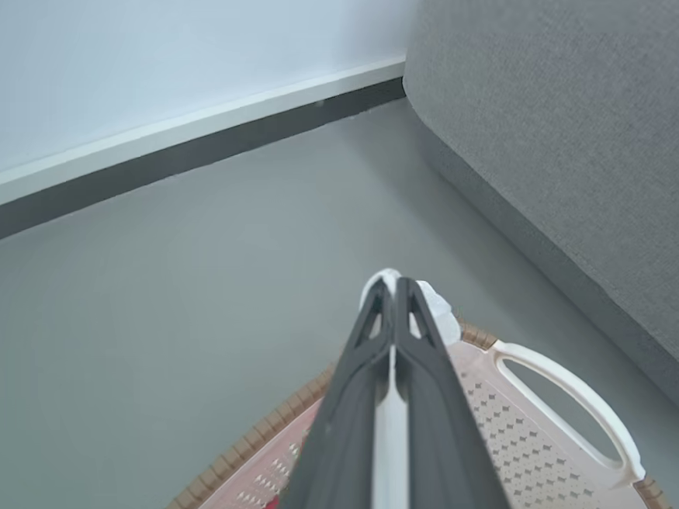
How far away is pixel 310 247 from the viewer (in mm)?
427

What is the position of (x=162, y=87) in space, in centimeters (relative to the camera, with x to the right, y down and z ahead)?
(-17.2, -16.5, 40.1)

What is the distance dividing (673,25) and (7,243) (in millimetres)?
574

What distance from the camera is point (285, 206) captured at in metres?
0.455

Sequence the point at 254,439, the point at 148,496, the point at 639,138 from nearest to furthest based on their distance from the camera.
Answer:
the point at 254,439 < the point at 639,138 < the point at 148,496

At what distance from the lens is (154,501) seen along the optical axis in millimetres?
289

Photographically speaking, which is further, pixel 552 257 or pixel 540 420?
pixel 552 257

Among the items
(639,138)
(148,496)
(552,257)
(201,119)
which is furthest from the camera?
(201,119)

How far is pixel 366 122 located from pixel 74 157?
34.2 cm

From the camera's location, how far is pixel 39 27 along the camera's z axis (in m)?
0.317

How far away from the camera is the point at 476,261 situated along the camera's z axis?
1.429ft

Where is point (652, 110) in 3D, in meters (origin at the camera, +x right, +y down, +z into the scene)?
(0.209, -0.098, 0.227)

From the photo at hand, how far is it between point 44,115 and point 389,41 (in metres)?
0.391

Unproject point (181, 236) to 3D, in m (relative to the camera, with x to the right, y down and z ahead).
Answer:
(-0.163, -0.019, 0.418)

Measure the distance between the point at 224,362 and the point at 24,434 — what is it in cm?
15.6

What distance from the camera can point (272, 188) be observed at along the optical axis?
46.5 centimetres

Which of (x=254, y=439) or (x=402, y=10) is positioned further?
(x=402, y=10)

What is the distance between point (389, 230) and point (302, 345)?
0.173 meters

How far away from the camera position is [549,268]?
1.189ft

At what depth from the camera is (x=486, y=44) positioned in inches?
12.37

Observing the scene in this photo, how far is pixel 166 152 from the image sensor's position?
44.3cm

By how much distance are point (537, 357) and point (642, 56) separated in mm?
211

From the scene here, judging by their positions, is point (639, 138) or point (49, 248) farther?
point (49, 248)
